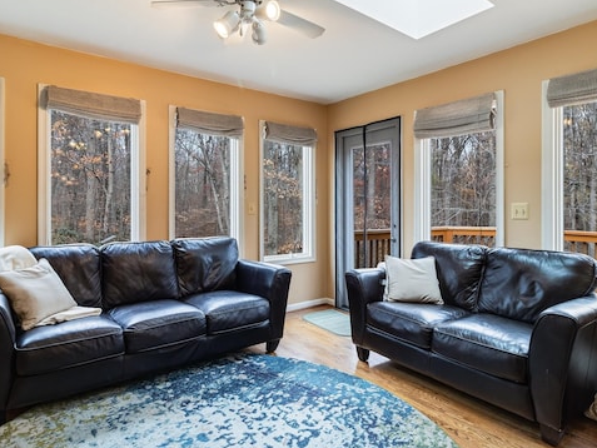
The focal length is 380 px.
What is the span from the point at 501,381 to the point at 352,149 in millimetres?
2906

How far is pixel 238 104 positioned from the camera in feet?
12.9

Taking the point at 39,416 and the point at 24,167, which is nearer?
the point at 39,416

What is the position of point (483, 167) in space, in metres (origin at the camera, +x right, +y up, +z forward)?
(1.61, 0.50, 3.37)

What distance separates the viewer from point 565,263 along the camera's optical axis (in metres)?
2.53

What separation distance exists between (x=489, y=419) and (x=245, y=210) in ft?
8.92

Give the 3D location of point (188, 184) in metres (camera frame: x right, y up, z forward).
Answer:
(-1.10, 0.39, 3.66)

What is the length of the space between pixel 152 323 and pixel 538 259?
2.64 metres

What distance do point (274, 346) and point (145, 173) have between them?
190 centimetres

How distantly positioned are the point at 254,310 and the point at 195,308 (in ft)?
1.52

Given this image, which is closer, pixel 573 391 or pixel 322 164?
pixel 573 391

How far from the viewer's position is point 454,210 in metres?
3.63

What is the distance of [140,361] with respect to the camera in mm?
2421

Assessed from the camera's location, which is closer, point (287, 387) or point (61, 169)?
point (287, 387)

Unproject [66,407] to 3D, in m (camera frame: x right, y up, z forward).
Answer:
(-1.39, -1.10, 2.20)

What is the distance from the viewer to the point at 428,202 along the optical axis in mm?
3754

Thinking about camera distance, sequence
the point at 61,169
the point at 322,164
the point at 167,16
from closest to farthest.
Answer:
the point at 167,16 < the point at 61,169 < the point at 322,164

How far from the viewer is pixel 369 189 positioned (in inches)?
169

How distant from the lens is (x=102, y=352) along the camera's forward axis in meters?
2.25

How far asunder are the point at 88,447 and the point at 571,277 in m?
2.93

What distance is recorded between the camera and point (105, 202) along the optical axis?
127 inches

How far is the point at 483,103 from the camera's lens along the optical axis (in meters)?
3.19

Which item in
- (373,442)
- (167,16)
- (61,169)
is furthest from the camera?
(61,169)
